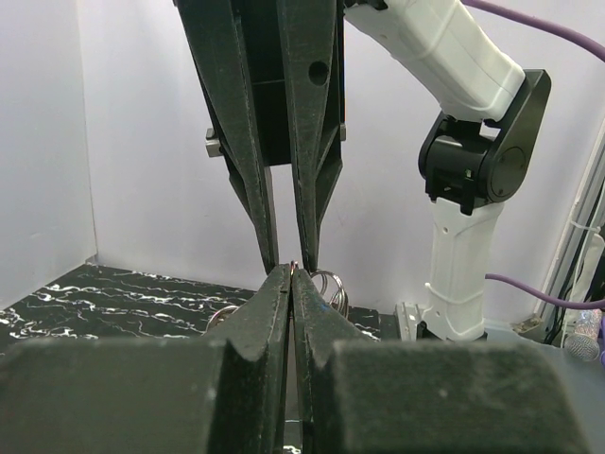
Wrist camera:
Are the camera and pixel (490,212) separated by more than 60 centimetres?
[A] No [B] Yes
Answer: A
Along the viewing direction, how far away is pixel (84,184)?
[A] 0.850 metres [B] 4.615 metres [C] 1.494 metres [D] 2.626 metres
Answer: A
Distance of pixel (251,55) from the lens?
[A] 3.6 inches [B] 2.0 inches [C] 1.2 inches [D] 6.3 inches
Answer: D
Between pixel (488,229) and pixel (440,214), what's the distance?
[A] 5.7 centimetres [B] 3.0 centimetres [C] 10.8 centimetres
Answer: A
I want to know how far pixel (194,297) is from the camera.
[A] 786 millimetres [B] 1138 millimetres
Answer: A
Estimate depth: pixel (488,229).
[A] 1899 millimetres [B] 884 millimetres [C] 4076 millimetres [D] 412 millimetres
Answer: D
